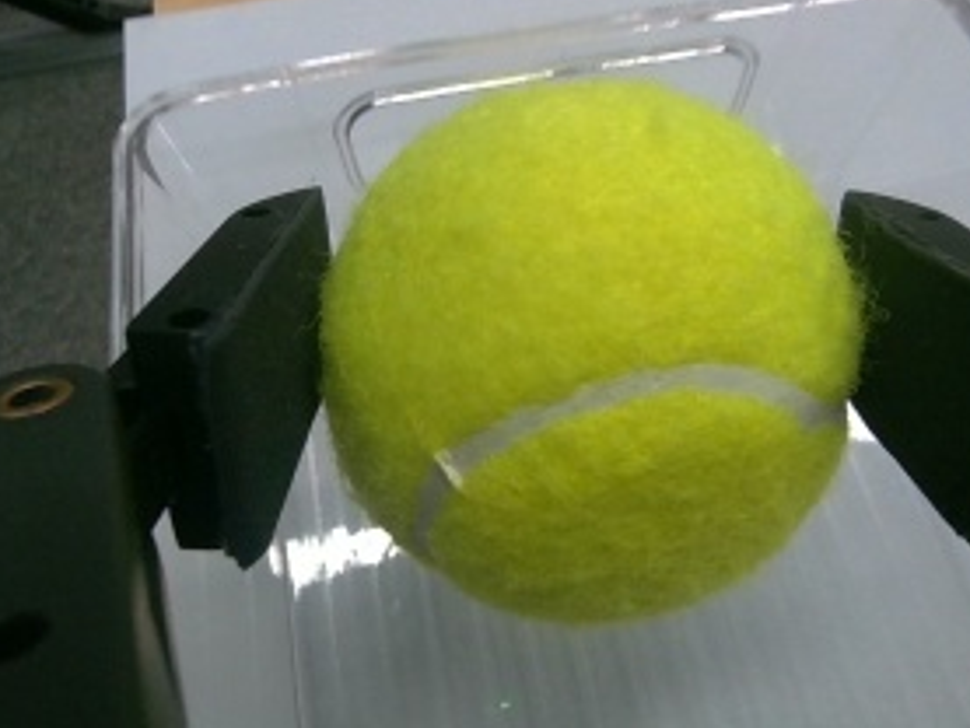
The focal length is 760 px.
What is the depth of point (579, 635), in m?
0.159
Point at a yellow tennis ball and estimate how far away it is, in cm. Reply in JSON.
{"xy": [593, 348], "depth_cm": 7.8}
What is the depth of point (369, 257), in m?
0.093
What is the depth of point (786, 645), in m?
0.159
